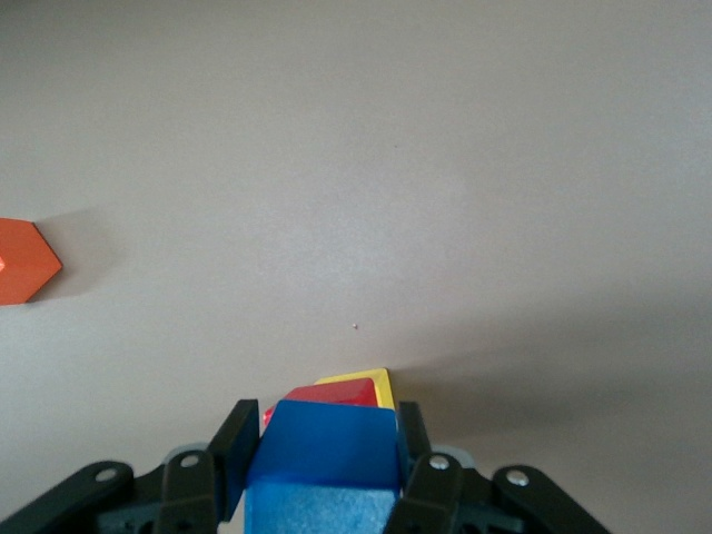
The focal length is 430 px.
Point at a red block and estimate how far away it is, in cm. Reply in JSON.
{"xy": [28, 260], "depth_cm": 31.9}
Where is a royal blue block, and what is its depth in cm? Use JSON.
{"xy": [323, 475], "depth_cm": 13.7}
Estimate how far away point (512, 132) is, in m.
0.283
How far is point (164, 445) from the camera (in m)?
0.324
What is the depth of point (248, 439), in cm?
14.3
